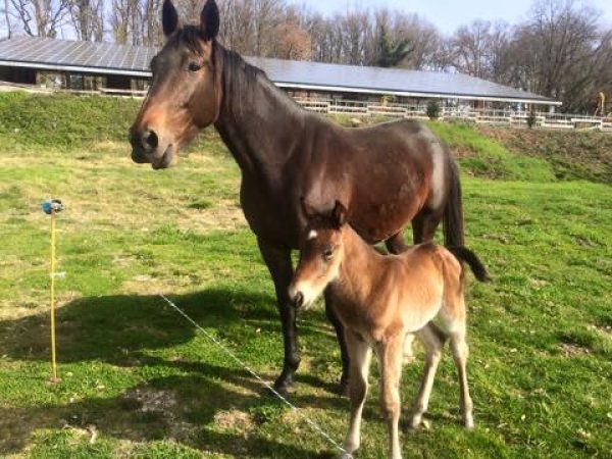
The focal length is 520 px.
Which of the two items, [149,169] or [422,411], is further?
[149,169]

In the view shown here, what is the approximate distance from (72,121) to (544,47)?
64.5m

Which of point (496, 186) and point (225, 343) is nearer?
point (225, 343)

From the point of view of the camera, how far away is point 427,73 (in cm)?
5134

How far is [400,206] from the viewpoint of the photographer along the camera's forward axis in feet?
15.3

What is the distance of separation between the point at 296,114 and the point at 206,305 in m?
3.32

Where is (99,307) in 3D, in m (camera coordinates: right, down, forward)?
(-2.57, 0.97, 6.50)

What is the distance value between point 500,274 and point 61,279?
650 centimetres

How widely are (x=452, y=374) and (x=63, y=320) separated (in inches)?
172

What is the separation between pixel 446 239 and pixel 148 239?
22.7ft

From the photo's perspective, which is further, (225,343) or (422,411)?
(225,343)

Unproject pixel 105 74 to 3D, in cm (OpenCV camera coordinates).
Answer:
(-1270, -979, 3312)

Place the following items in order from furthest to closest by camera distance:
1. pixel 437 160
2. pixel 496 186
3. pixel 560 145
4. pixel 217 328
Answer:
pixel 560 145 > pixel 496 186 > pixel 217 328 > pixel 437 160

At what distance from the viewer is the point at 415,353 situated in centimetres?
541

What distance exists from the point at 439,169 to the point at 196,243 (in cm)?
650

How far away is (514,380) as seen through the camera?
4.84m

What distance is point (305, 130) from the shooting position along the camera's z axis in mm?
4211

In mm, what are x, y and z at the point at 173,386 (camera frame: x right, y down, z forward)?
(-1173, 1391, 4645)

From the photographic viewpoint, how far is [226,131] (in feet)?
13.4

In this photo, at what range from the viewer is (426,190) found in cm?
495

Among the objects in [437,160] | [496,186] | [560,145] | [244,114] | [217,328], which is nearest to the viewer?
[244,114]

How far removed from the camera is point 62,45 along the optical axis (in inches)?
1465

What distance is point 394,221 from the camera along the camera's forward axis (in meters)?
4.66
